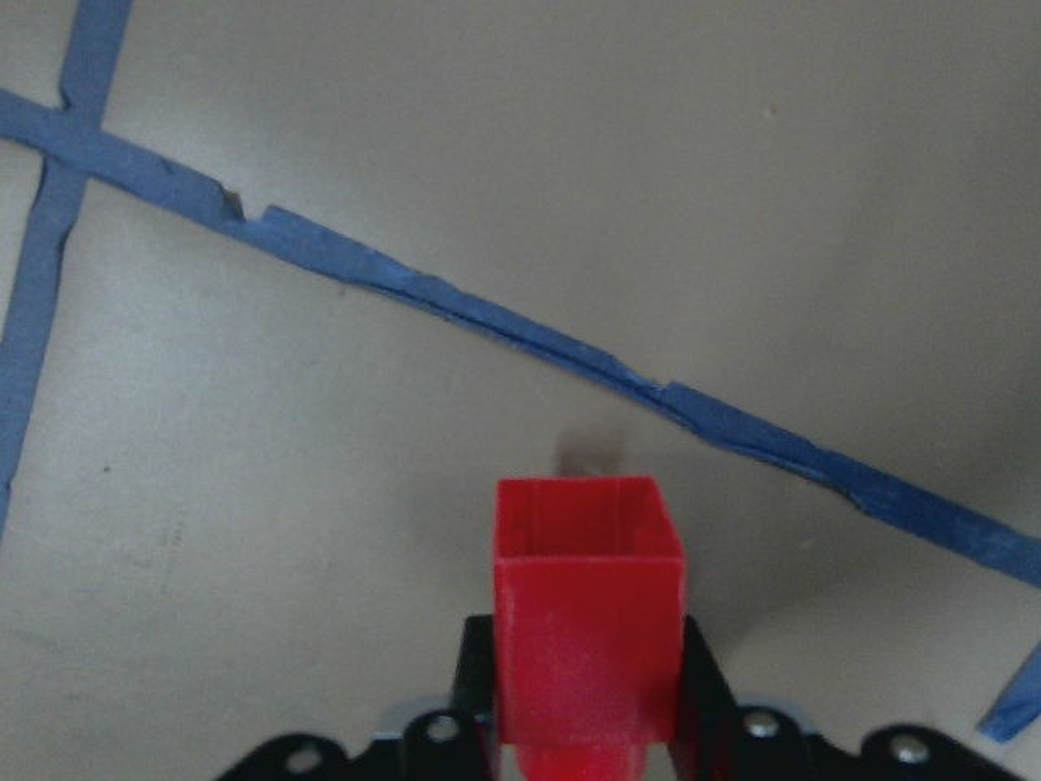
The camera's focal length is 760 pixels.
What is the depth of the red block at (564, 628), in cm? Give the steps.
True size ≈ 3.1 cm
Edges: (495, 628), (680, 628)
Size in the image = 680 − 495 = 185 px
Distance from the camera = focal length × true size / size in the image = 760 × 3.1 / 185 = 12.7 cm
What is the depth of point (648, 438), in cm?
16.0
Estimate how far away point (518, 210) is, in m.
0.149
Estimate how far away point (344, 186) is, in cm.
15.0
